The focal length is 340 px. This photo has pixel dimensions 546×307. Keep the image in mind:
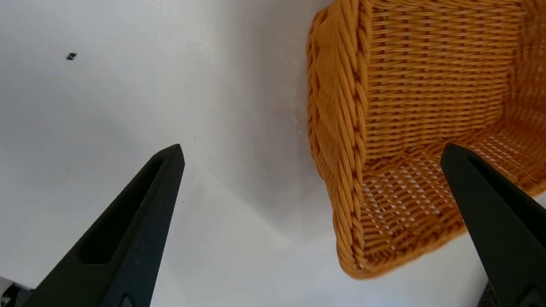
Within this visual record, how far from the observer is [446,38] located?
27.8 cm

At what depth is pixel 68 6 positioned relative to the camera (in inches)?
7.05

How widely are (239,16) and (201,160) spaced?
0.10 metres

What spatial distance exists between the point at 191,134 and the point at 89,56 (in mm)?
71

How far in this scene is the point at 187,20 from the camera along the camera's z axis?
205mm

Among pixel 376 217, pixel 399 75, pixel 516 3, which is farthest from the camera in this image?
pixel 516 3

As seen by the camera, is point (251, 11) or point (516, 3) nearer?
point (251, 11)

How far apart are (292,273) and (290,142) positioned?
0.13 meters

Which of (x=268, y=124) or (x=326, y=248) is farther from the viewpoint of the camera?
(x=326, y=248)

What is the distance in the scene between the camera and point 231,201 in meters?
0.26

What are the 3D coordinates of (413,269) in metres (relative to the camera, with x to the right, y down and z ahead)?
(0.173, 0.142, 0.404)

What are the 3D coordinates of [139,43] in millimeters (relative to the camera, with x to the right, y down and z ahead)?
(-74, -61, 198)

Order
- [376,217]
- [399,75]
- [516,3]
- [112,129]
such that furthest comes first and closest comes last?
[516,3]
[399,75]
[376,217]
[112,129]

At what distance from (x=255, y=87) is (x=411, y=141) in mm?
159

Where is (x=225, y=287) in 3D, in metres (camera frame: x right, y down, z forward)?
(-0.039, 0.112, 0.284)

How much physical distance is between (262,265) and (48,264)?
154 mm

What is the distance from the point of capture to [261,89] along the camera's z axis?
0.24 meters

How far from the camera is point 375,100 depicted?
0.27m

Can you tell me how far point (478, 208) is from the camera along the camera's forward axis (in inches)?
3.80

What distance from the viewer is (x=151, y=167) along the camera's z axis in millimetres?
106

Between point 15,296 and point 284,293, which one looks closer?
point 15,296

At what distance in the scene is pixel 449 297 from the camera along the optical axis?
1.561 feet

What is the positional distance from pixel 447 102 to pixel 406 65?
7.1cm
